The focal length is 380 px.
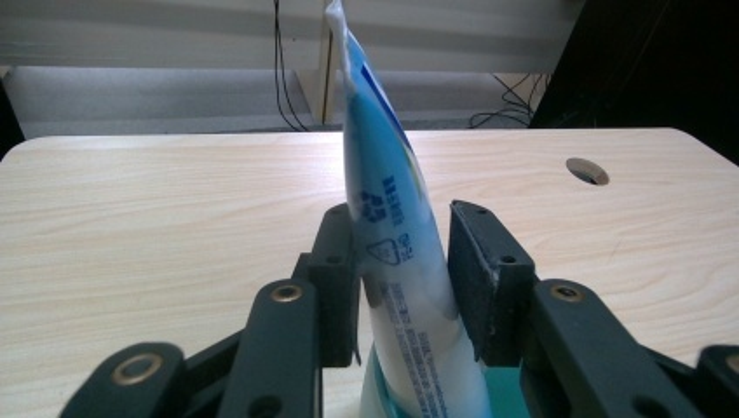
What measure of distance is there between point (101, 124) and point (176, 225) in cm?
141.8

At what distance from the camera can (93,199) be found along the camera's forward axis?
287 millimetres

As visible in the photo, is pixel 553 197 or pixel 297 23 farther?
pixel 297 23

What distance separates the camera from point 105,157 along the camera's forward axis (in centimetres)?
32.2

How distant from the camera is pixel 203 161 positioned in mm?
340

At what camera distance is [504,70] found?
1729 millimetres

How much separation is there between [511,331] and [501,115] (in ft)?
6.861

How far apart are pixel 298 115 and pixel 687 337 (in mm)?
1520

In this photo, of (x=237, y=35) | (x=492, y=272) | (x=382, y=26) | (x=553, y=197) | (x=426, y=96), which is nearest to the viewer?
(x=492, y=272)

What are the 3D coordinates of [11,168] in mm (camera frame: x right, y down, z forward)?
(-283, -33, 296)

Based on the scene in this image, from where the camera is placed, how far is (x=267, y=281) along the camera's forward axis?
0.259m

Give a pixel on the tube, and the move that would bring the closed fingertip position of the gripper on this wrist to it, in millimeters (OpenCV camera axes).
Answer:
(393, 262), offset (-5, 4, -33)

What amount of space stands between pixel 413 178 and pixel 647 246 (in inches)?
14.73

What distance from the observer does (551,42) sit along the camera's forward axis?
1.701 meters

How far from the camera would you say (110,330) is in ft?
0.719

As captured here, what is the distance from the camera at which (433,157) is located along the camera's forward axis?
0.403 meters

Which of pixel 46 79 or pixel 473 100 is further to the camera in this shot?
pixel 473 100

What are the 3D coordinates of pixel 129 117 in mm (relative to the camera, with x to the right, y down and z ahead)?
(-913, -349, 1428)
